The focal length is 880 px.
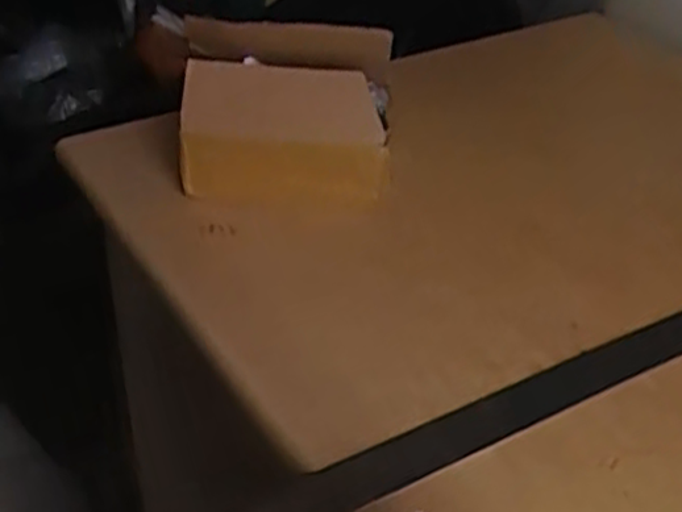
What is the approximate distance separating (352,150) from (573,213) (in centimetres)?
18.3

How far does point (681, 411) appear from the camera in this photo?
18.47 inches

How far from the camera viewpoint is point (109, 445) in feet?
4.971

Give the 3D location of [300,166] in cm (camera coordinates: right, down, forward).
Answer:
(-2.7, -5.9, 58.5)

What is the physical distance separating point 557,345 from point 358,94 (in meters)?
0.206

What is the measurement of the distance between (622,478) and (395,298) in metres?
0.174

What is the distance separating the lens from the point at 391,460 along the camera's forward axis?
43.9 centimetres

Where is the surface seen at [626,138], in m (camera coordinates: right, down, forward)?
(0.248, -0.102, 0.765)

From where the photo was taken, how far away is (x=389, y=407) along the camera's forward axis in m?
0.471

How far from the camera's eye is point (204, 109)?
58.0 cm

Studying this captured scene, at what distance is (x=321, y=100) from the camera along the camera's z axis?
57.9 centimetres

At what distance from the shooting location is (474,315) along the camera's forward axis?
530 millimetres

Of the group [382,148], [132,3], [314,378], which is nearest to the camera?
[314,378]

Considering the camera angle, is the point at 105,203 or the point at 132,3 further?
the point at 132,3

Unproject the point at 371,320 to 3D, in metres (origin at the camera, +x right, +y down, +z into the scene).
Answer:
(0.018, 0.038, 0.527)

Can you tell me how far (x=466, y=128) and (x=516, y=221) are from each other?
120 millimetres

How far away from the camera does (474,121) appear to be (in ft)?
2.396

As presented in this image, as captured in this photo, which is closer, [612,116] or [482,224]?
[482,224]

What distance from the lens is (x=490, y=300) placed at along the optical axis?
21.48 inches

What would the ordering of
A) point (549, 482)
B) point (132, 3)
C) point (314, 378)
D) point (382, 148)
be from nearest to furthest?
1. point (549, 482)
2. point (314, 378)
3. point (382, 148)
4. point (132, 3)

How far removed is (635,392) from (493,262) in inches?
5.50

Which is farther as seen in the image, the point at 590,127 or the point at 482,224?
the point at 590,127

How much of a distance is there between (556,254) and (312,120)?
7.32 inches
